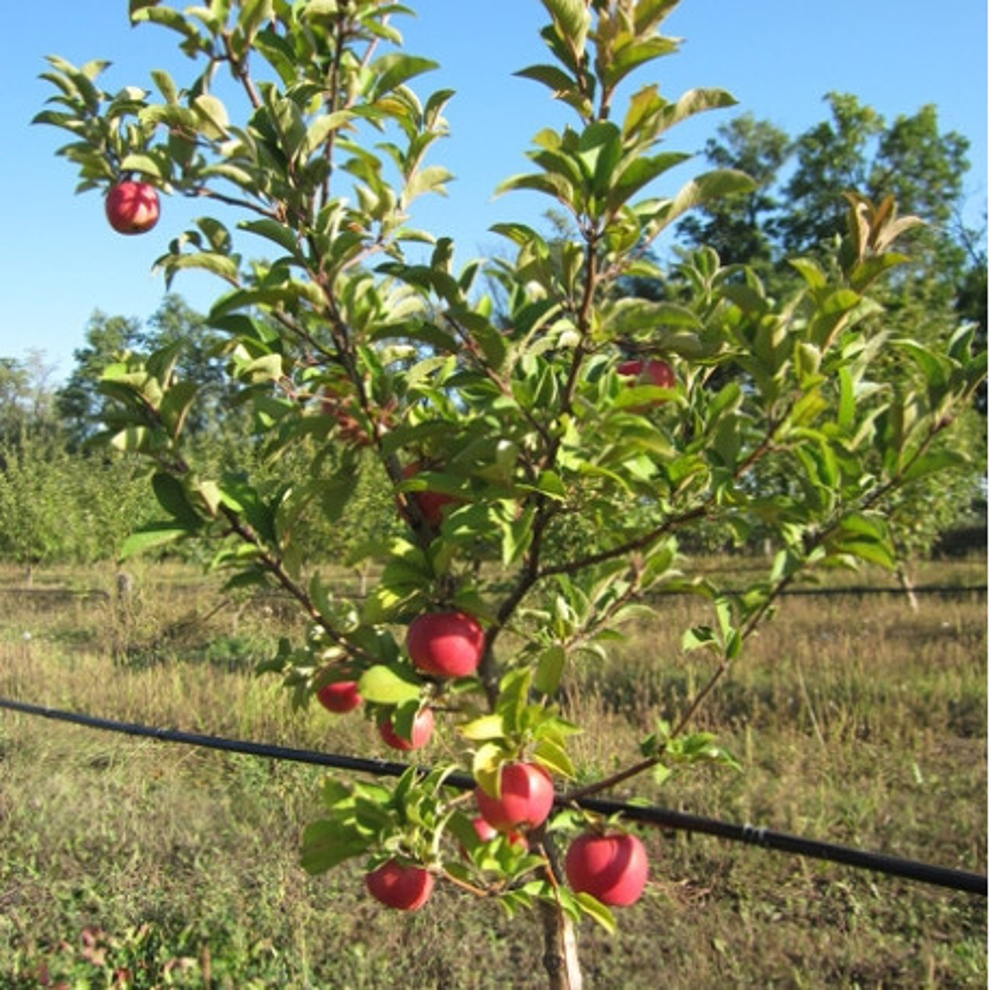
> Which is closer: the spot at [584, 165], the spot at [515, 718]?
the spot at [584, 165]
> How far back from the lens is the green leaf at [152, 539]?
1.28 m
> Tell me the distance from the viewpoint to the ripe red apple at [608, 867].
1.36 m
